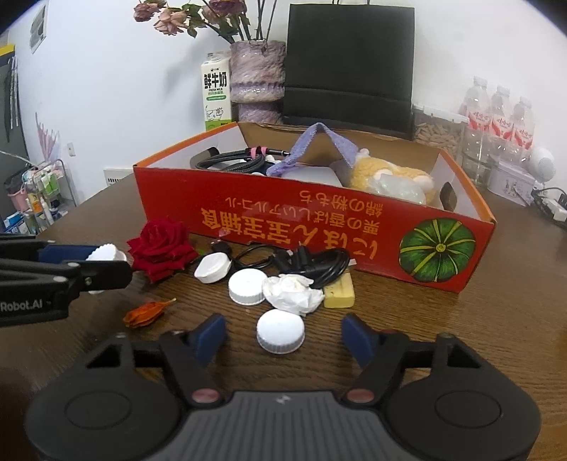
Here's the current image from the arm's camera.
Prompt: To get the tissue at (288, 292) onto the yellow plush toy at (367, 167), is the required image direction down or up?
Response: Up.

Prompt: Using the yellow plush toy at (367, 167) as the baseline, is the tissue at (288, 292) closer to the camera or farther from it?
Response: Closer.

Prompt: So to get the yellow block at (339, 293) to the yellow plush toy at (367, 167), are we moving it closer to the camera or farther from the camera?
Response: Farther.

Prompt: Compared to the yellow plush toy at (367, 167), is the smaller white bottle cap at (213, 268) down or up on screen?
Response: Down.

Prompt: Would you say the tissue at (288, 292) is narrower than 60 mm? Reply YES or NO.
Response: YES.

